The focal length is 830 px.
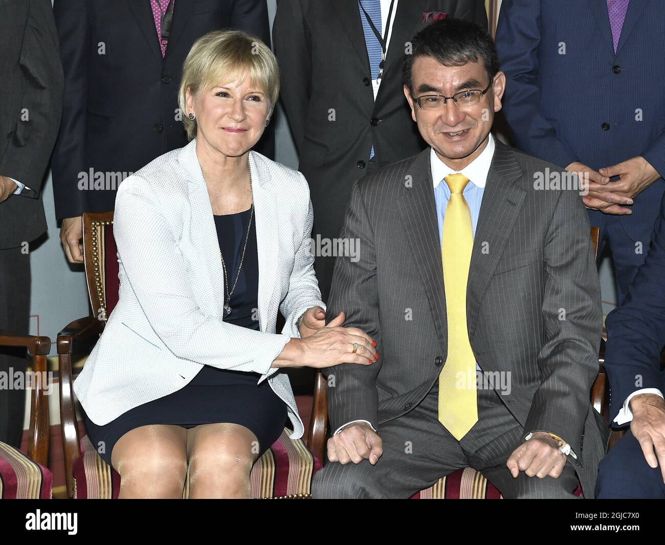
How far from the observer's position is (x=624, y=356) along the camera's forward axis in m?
2.55

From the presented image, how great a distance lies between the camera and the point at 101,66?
3.40 metres

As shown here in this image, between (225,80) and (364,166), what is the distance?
2.83 feet

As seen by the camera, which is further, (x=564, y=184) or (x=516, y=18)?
(x=516, y=18)

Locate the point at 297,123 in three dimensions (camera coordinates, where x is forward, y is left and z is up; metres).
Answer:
(3.55, 0.15, 0.64)

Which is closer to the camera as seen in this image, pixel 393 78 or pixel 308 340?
pixel 308 340

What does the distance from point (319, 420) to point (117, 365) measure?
2.27 ft

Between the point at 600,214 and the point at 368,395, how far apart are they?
4.11 feet

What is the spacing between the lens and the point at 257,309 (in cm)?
284

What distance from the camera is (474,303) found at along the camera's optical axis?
2.55 meters

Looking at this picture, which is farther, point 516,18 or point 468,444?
point 516,18

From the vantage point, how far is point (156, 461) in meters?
2.38

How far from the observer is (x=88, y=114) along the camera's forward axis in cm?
348

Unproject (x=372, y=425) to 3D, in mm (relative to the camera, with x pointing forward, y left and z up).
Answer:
(2490, -121, -461)

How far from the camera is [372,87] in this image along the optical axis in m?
3.36

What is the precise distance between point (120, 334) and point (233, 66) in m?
0.95

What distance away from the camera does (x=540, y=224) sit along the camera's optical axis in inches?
99.4

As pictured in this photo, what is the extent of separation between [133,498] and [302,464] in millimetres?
544

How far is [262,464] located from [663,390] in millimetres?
1263

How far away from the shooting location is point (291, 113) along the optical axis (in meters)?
3.55

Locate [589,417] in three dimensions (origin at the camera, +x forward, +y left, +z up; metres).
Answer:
(2.51, -0.78, -0.44)
